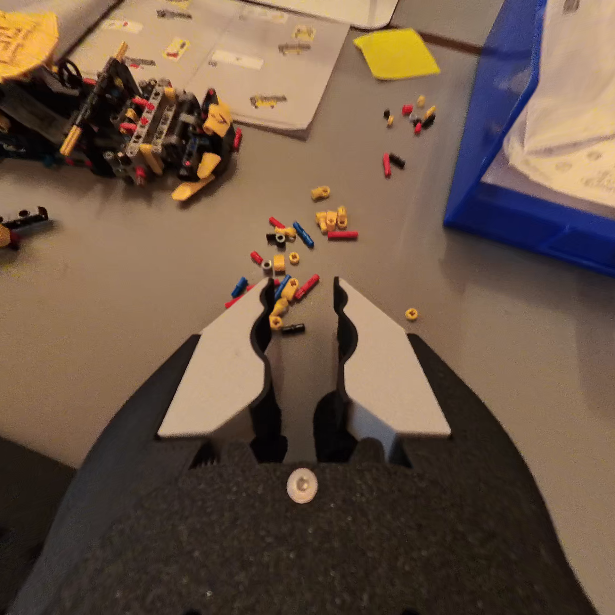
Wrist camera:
Is the spot at pixel <195, 39> or is the spot at pixel <560, 166> the farther one from the camera?
The spot at pixel <195, 39>.
Is the spot at pixel <462, 74> or is the spot at pixel <379, 270> the farther one from the camera?
The spot at pixel <462, 74>.
Estimate the camera's range to the spot at pixel <335, 384>.
16.6 cm.
